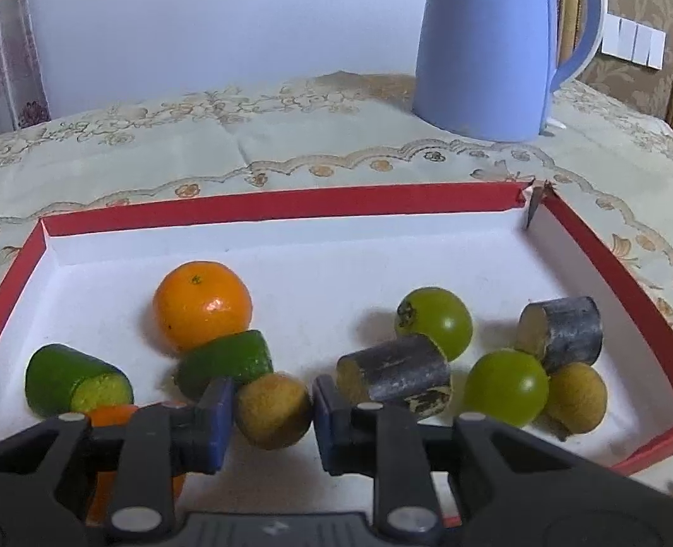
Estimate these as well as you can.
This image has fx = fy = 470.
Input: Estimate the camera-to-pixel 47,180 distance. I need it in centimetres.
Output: 34.3
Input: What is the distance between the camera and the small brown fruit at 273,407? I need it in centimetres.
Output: 13.5
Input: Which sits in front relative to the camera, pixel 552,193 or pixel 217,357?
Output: pixel 217,357
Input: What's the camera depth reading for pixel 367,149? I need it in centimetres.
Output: 40.4
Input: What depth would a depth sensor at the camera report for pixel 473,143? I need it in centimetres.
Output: 43.9
